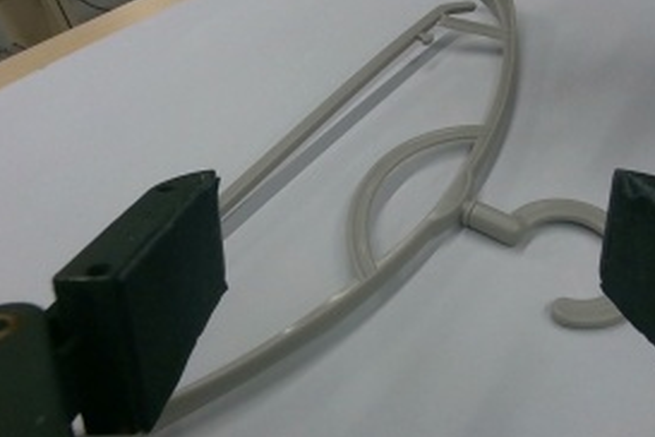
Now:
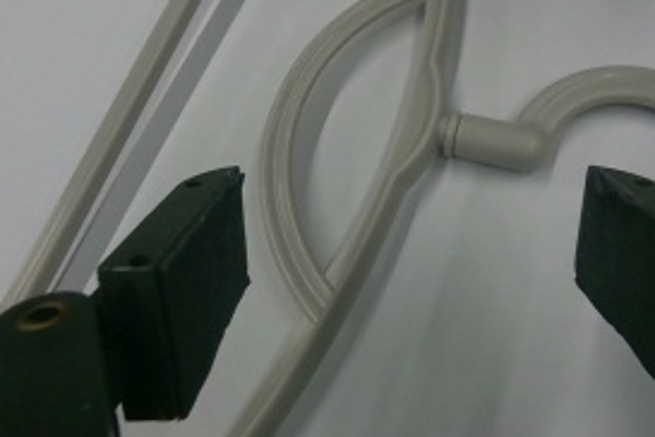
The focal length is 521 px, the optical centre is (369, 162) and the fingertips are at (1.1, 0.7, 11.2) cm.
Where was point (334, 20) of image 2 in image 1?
[417, 137]
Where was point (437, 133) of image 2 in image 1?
[461, 207]
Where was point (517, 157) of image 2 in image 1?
[505, 232]
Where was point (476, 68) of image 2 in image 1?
[495, 187]
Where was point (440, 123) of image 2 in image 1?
[464, 202]
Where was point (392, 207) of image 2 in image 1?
[422, 239]
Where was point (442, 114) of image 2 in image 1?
[467, 198]
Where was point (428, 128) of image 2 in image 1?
[457, 202]
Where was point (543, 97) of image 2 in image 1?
[530, 205]
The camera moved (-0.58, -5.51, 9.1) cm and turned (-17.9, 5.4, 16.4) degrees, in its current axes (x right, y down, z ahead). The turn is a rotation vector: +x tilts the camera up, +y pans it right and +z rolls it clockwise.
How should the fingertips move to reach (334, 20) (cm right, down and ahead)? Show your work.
Same point in image 1: (417, 137)
Lens distortion: small
Corrected for the turn = (417, 137) rotated by (17.9, -5.4, -16.4) degrees = (336, -38)
Parallax in y = -38 − 20 = -58 px
Pixels from centre = -38 − 162 = -200 px
Depth = (focal length × move down − pixels from centre × move ahead) ÷ parallax = (521 × (-5.51) − (-200) × 9.1) ÷ (-58) = (-2870.71 − (-1820)) ÷ (-58) = -1050.71 ÷ (-58) = 18.1 cm
Right of the camera = (x − centre x) × depth ÷ focal length = (334 − 369) × 18.1 ÷ 521 = -1.2 cm
Down from the camera = (y − centre y) × depth ÷ focal length = (20 − 162) × 18.1 ÷ 521 = -4.9 cm
Offset = (right, down, depth) − fingertips = (-1.2, -4.9, 18.1) − (1.1, 0.7, 11.2) = (-2.3, -5.6, 6.9) cm
Between the fingers? no
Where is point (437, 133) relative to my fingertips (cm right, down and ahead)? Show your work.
Same point in image 1: (461, 207)
Lens distortion: small
Corrected for the turn = (461, 207) rotated by (17.9, -5.4, -16.4) degrees = (399, 23)
Parallax in y = 23 − 133 = -110 px
Pixels from centre = 23 − 162 = -139 px
Depth = (focal length × move down − pixels from centre × move ahead) ÷ parallax = (521 × (-5.51) − (-139) × 9.1) ÷ (-110) = (-2870.71 − (-1264.9)) ÷ (-110) = -1605.81 ÷ (-110) = 14.6 cm
Right of the camera = (x − centre x) × depth ÷ focal length = (437 − 369) × 14.6 ÷ 521 = 1.9 cm
Down from the camera = (y − centre y) × depth ÷ focal length = (133 − 162) × 14.6 ÷ 521 = -0.8 cm
Offset = (right, down, depth) − fingertips = (1.9, -0.8, 14.6) − (1.1, 0.7, 11.2) = (0.8, -1.5, 3.4) cm
Between the fingers? no
